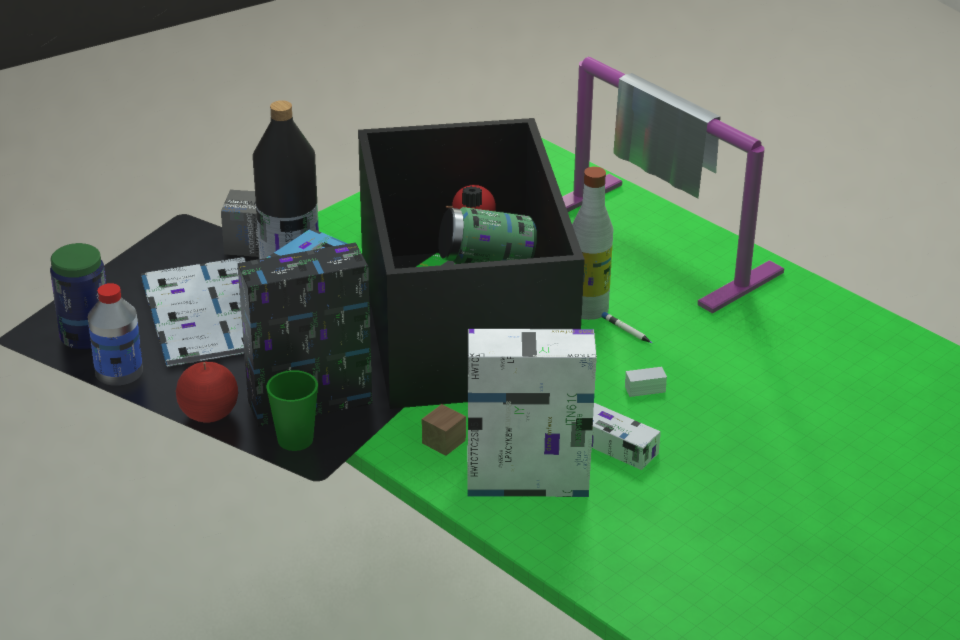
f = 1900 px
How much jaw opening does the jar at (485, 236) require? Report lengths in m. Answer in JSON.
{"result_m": 0.07}
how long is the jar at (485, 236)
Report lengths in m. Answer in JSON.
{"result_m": 0.13}
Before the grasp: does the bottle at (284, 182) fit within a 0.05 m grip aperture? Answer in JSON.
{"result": false}
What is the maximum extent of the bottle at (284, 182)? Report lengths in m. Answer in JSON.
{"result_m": 0.21}
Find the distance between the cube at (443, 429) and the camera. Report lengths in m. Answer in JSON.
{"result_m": 2.48}
